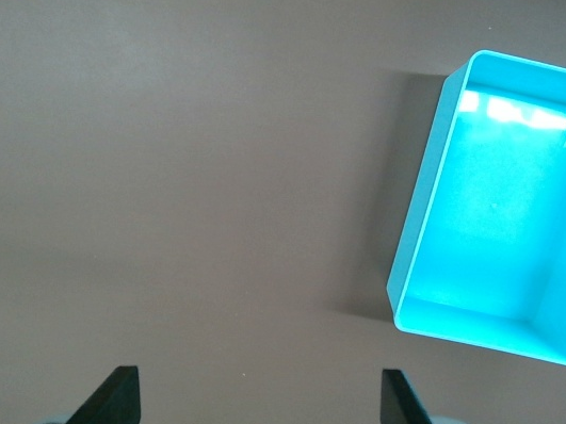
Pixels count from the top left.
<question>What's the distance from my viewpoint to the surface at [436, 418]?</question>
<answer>610 mm</answer>
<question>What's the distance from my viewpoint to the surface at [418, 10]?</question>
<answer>514 mm</answer>
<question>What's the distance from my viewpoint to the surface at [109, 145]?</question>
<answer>556 mm</answer>
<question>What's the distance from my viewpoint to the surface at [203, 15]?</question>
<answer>524 mm</answer>
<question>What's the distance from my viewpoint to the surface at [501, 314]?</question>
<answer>573 mm</answer>
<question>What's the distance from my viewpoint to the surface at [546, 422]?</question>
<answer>605 mm</answer>
